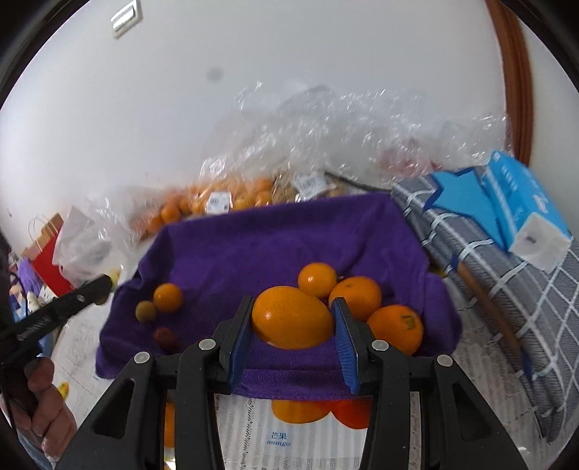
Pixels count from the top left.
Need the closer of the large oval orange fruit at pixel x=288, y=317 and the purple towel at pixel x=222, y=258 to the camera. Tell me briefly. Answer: The large oval orange fruit, by the look of it.
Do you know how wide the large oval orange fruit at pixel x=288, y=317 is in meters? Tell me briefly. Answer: I'd say 0.039 m.
